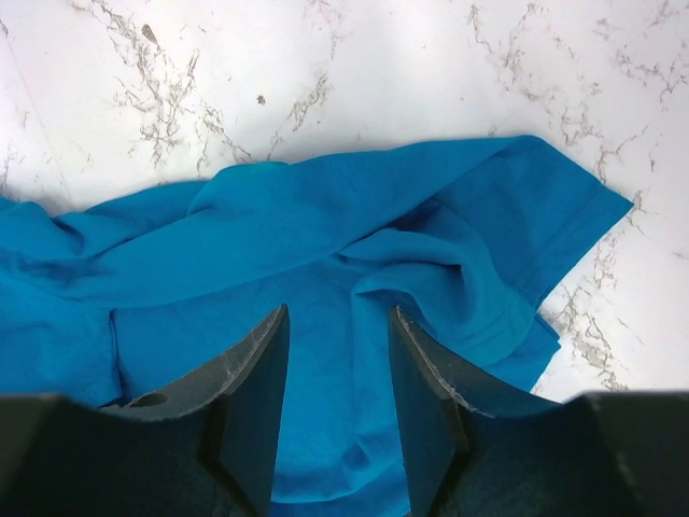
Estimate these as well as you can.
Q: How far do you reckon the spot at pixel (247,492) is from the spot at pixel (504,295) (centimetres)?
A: 15.5 cm
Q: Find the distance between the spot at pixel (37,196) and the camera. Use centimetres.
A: 33.1 cm
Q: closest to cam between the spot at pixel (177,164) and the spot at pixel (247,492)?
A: The spot at pixel (247,492)
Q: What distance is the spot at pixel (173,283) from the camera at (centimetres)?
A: 28.9 cm
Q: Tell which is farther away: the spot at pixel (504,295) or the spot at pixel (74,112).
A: The spot at pixel (74,112)
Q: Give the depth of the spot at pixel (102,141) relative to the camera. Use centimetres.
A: 31.0 cm
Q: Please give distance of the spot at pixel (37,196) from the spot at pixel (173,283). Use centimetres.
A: 14.9 cm
